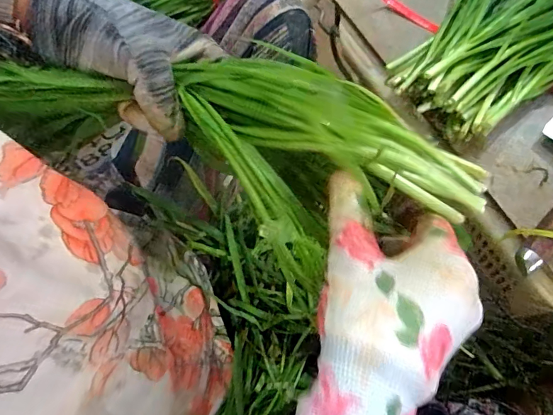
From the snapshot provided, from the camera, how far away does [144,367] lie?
28.8 centimetres

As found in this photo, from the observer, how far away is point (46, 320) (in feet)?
0.775

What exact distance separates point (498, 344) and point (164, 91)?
514 millimetres

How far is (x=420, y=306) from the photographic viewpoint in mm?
172

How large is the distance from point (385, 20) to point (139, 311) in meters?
0.428

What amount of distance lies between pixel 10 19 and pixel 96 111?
0.077 meters

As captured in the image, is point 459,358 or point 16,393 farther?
point 459,358

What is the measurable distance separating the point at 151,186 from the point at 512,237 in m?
0.357

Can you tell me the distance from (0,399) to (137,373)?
79 mm

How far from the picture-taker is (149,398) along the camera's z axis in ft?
0.948

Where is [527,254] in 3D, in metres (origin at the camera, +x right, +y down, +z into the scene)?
(0.222, 0.041, 0.338)

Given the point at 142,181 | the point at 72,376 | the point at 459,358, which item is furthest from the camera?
the point at 459,358

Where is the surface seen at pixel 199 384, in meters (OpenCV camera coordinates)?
(-0.062, 0.148, 0.360)

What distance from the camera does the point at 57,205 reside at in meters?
0.289

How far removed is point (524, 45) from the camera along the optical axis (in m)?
0.375

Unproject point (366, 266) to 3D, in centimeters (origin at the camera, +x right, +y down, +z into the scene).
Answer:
(4.3, 2.8, 19.0)

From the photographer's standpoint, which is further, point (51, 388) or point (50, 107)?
point (50, 107)

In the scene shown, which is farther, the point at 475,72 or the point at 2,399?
the point at 475,72

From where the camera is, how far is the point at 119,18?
27.7 cm

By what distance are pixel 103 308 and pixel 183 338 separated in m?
0.115

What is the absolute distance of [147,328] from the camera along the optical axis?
29.1 cm

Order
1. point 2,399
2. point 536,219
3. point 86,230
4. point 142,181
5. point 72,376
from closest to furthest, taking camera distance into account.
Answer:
point 2,399 → point 72,376 → point 86,230 → point 536,219 → point 142,181

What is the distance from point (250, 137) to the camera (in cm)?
25.7
